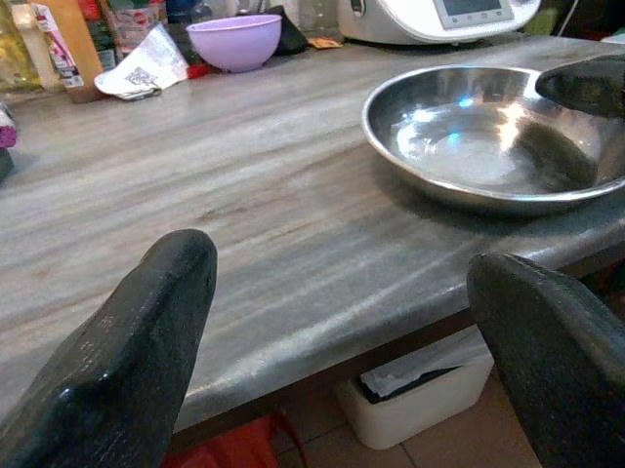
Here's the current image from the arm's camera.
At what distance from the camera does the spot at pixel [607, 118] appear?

Approx. 23.2 centimeters.

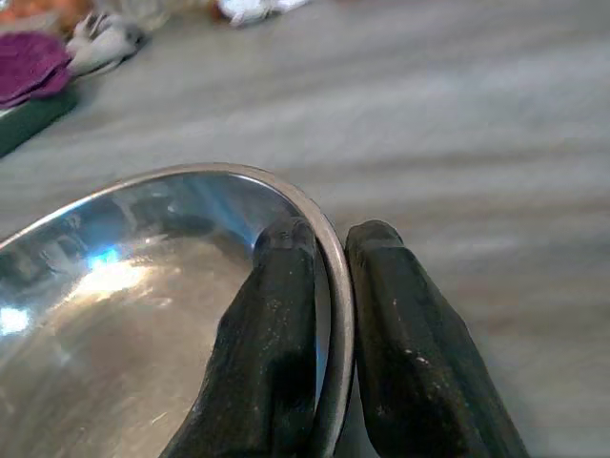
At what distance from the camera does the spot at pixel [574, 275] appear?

Approx. 10.9 centimeters.

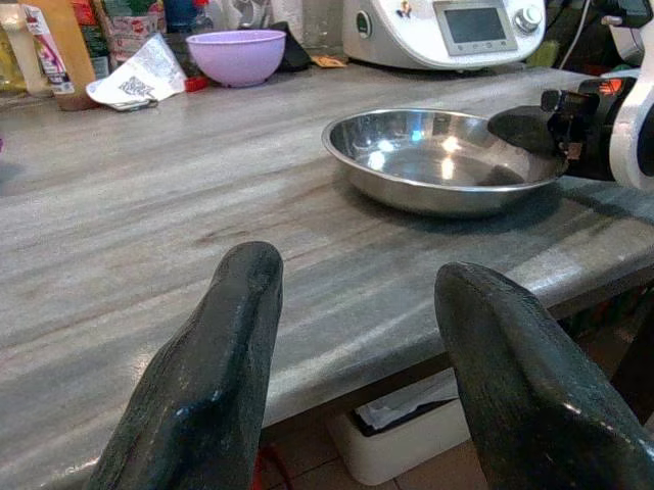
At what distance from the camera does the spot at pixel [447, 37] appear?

Approx. 57.3 centimeters.

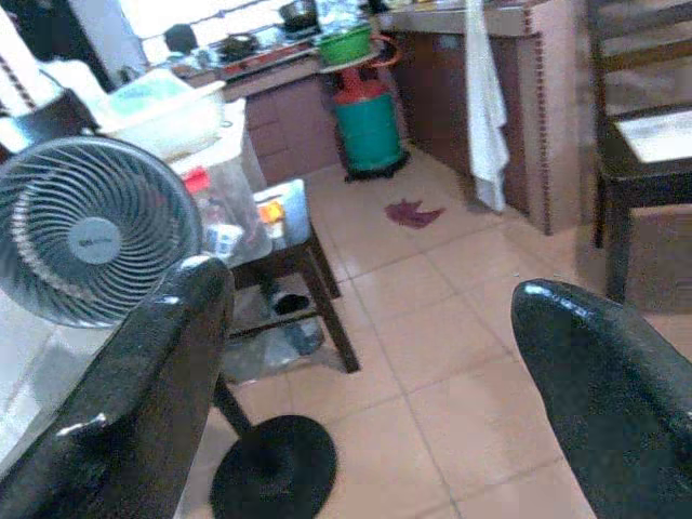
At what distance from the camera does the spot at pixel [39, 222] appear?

Approx. 54.0 centimeters.

